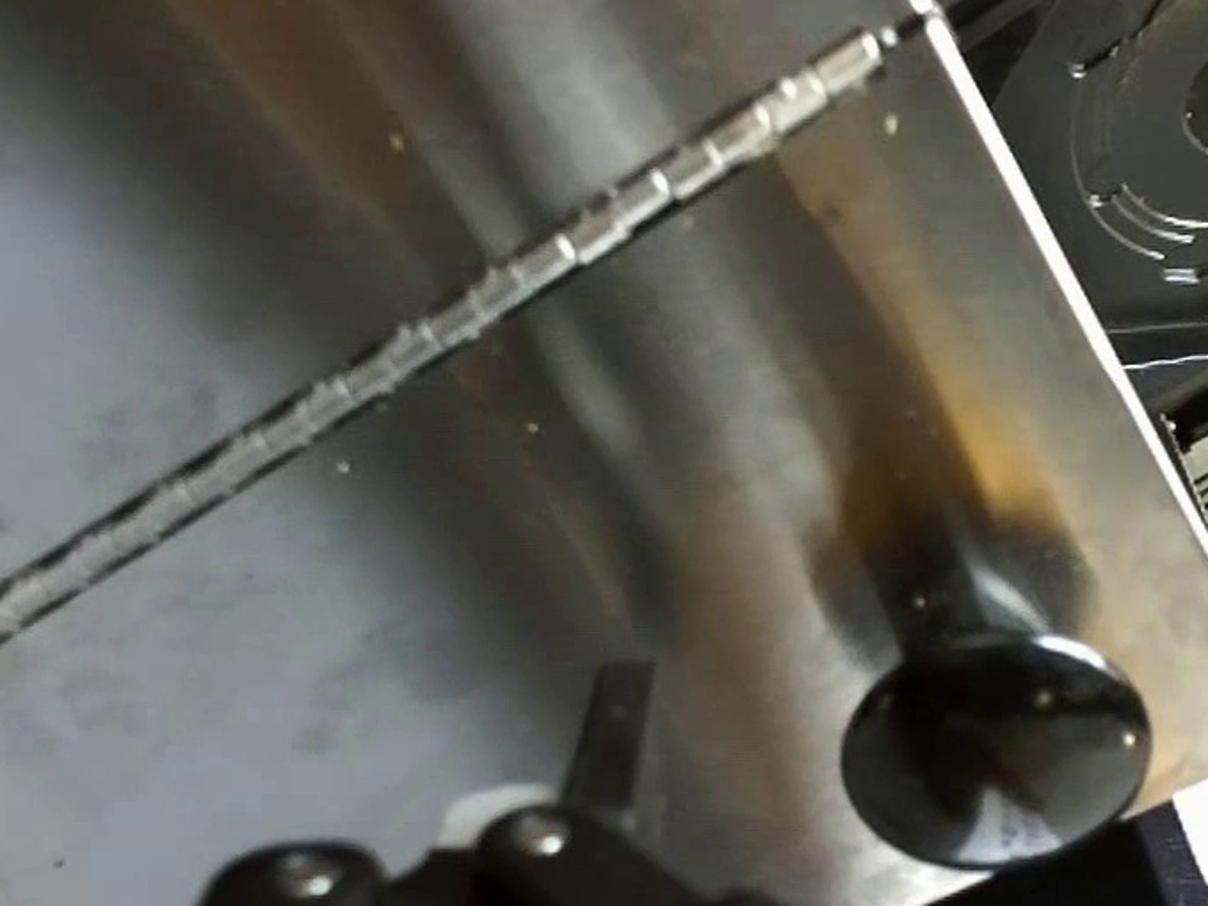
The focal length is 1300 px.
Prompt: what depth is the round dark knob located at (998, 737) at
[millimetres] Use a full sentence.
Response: The distance between the lens and the round dark knob located at (998, 737) is 159 mm.

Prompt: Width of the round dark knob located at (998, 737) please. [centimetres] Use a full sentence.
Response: The true width of the round dark knob located at (998, 737) is 3.7 cm.

